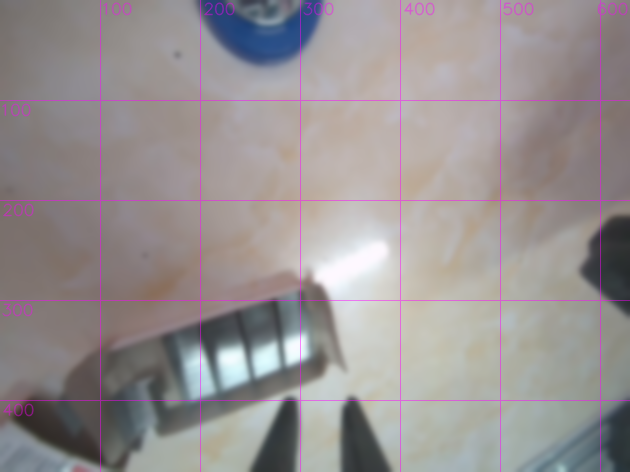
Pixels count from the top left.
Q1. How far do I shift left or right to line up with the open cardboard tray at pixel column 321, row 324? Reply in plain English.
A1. From here, 0.002 metres to the right.

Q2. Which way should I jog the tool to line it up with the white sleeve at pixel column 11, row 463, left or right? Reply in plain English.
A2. Left, I think.

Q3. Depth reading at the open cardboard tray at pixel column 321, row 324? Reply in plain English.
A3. It's about 0.121 metres away.

